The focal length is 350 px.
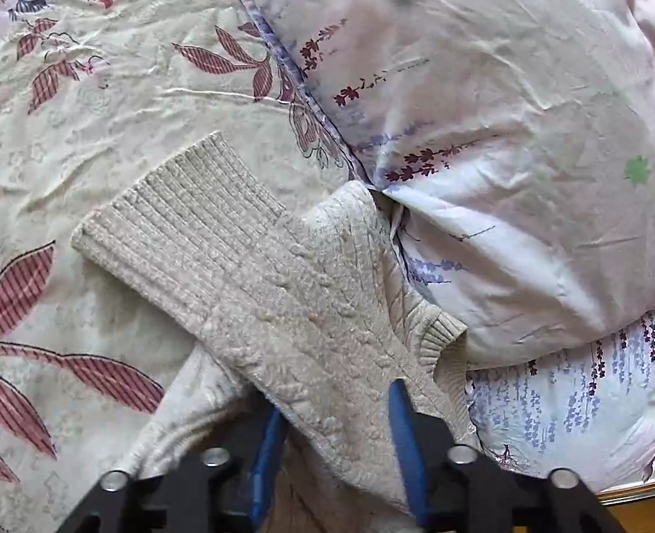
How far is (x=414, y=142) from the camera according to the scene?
0.202 metres

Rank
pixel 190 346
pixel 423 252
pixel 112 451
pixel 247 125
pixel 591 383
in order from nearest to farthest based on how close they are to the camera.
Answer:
pixel 112 451 < pixel 190 346 < pixel 247 125 < pixel 423 252 < pixel 591 383

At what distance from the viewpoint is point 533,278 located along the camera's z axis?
0.716 feet

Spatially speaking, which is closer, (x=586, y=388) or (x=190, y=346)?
(x=190, y=346)

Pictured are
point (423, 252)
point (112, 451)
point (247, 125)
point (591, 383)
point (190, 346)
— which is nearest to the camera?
point (112, 451)

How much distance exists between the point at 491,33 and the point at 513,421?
16.00 inches

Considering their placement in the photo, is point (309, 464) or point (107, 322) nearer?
point (107, 322)

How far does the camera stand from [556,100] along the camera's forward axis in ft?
0.501

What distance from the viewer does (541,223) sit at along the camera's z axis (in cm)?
20.1

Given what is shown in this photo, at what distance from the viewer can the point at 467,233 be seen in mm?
216

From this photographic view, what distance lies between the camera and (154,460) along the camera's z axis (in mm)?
73

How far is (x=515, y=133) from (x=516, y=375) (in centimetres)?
27.8

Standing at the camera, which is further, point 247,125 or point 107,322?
point 247,125

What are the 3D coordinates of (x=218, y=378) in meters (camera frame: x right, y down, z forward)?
(-0.033, 0.033, 0.098)

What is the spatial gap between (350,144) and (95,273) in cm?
18.6

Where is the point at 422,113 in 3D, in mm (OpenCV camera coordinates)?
(54, -92, 187)

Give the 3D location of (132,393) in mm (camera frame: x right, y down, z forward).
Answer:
(-61, 37, 90)

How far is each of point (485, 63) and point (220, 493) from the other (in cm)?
21.8

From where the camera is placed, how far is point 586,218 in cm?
18.8

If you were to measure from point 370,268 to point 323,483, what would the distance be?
0.122 m

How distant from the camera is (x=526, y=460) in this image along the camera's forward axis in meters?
0.368

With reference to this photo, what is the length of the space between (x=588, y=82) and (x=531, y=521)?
0.715 ft

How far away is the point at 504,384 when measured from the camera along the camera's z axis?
1.123 feet
